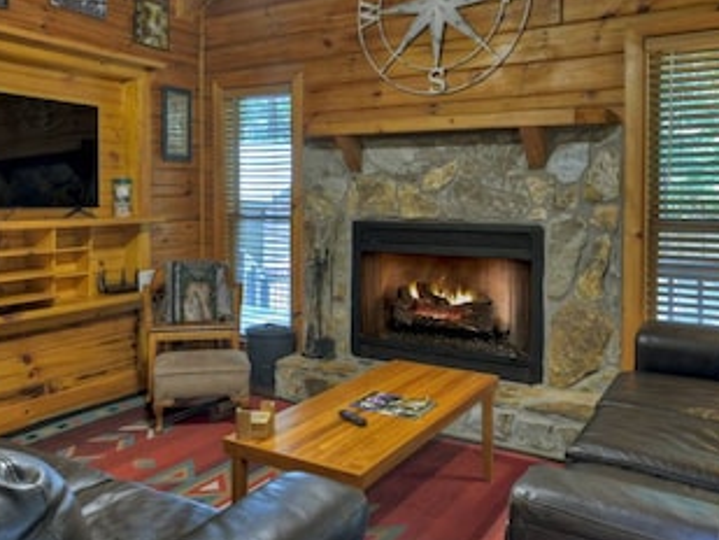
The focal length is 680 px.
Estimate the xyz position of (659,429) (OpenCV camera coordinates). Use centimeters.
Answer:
(97, 51, 237)

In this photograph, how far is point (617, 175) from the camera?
3.59 metres

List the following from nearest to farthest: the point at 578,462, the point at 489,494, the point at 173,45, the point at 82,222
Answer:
the point at 578,462
the point at 489,494
the point at 82,222
the point at 173,45

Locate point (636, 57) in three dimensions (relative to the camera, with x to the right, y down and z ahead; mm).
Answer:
(1387, -1087, 3457)

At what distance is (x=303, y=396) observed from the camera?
4281 millimetres

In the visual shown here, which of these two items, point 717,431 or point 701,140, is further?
point 701,140

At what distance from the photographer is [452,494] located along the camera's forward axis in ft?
10.1

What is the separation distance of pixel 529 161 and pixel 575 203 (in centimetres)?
33

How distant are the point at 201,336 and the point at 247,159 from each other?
1389mm

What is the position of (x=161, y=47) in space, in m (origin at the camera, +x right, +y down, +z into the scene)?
(-1.37, -1.54, 4.44)

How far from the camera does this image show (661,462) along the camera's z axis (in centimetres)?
214

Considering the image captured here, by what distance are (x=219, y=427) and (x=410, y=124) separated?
200 centimetres

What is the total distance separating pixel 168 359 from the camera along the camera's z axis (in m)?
3.69

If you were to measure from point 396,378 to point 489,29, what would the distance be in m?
2.08

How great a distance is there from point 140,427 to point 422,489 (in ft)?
5.34

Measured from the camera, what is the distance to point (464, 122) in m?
3.77

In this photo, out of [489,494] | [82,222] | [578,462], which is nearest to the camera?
[578,462]

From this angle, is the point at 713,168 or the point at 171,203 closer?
the point at 713,168

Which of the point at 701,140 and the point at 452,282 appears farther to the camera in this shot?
the point at 452,282

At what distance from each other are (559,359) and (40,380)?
2895mm

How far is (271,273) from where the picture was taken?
4.73 meters

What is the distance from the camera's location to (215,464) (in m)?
3.27

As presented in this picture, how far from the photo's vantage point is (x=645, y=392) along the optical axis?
109 inches
